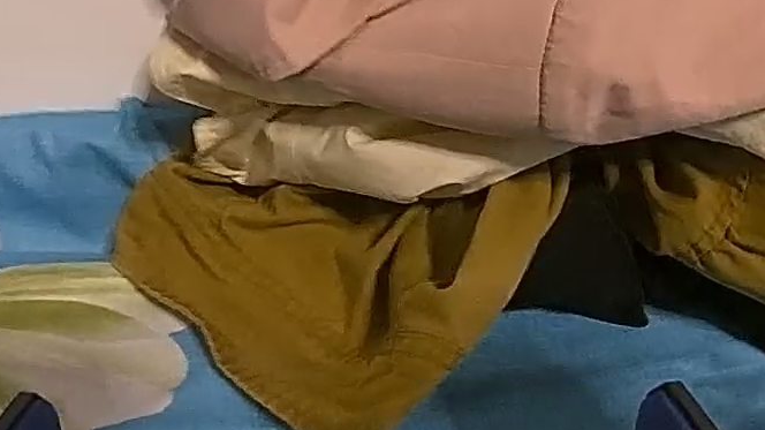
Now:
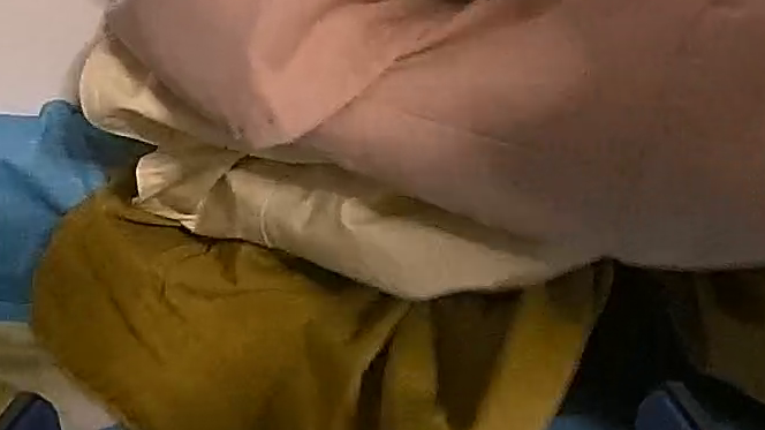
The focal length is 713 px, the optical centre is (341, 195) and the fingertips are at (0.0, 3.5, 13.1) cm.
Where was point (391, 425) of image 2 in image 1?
[397, 300]
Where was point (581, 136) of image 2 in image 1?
[502, 49]
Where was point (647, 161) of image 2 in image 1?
[554, 63]
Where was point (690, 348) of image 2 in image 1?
[645, 240]
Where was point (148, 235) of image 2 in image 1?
[207, 188]
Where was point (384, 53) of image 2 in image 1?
[363, 11]
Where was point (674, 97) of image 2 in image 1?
[569, 13]
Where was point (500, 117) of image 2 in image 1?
[444, 40]
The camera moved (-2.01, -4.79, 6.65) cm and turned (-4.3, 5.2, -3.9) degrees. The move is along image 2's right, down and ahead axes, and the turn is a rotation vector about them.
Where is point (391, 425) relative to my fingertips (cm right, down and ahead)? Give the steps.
In image 1: (397, 300)
Lens distortion: small
Corrected for the turn = (397, 300) rotated by (4.3, -5.2, 3.9) degrees = (327, 247)
Shift in y = 247 - 425 = -178 px
Pixels from centre = 247 - 195 = 52 px
Depth = (focal length · move down - pixels from centre · move ahead) / shift = (713 · (-4.79) - 52 · 6.65) / (-178) = (-3415.27 - 345.8) / (-178) = -3761.07 / (-178) = 21.1 cm
Right of the camera ≈ 1.5 cm
Down from the camera ≈ 7.1 cm
Offset = (right, down, depth) - fingertips = (1.5, 7.1, 21.1) - (0.0, 3.5, 13.1) = (1.5, 3.6, 8.0) cm
Between the fingers? no
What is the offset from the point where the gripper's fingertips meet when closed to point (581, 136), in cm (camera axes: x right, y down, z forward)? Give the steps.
In image 1: (502, 49)
Lens distortion: small
Corrected for the turn = (502, 49) rotated by (4.3, -5.2, 3.9) degrees = (449, 4)
Shift in x = 449 - 581 = -132 px
Pixels from centre = 449 - 341 = 108 px
Depth = (focal length · move right - pixels from centre · move ahead) / shift = (713 · (-2.01) - 108 · 6.65) / (-132) = (-1433.13 - 718.2) / (-132) = -2151.33 / (-132) = 16.3 cm
Right of the camera ≈ 5.7 cm
Down from the camera ≈ -1.4 cm
Offset = (right, down, depth) - fingertips = (5.7, -1.4, 16.3) - (0.0, 3.5, 13.1) = (5.7, -4.9, 3.2) cm
Between the fingers? no
